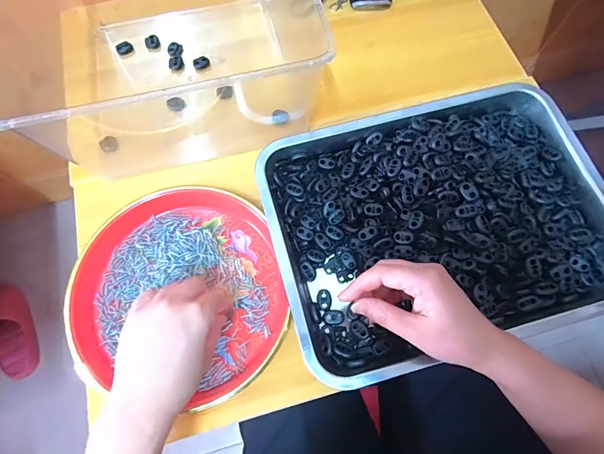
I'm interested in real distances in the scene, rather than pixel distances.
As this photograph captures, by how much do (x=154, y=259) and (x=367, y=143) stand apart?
275 mm

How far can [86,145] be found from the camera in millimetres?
452

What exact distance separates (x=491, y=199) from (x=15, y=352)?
1078 mm

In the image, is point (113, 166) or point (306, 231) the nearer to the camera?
point (306, 231)

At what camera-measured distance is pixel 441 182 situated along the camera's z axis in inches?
14.56

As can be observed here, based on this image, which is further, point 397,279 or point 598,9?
point 598,9

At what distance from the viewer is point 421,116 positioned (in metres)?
0.43

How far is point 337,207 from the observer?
40.7 centimetres

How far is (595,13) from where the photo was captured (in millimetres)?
1047

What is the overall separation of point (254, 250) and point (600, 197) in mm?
386

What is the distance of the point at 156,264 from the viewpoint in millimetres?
387

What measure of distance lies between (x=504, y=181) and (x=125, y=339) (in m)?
0.40

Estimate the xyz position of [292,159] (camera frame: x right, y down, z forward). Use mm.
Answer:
(-11, -79, 417)

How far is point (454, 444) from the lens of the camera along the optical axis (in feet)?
1.30

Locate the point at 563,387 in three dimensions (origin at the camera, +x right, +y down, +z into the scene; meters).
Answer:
(0.208, 0.128, 0.286)

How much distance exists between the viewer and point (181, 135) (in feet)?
1.54

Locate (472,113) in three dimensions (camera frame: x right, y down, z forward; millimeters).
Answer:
(212, -140, 445)

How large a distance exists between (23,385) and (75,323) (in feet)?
2.47

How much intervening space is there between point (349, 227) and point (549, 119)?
0.28 metres

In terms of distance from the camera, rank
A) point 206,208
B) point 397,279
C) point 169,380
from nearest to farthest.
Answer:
point 169,380 → point 397,279 → point 206,208

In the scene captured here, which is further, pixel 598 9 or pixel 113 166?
pixel 598 9

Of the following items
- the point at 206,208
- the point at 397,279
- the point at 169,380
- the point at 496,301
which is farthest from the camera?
the point at 206,208

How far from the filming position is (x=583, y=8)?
1.08 meters
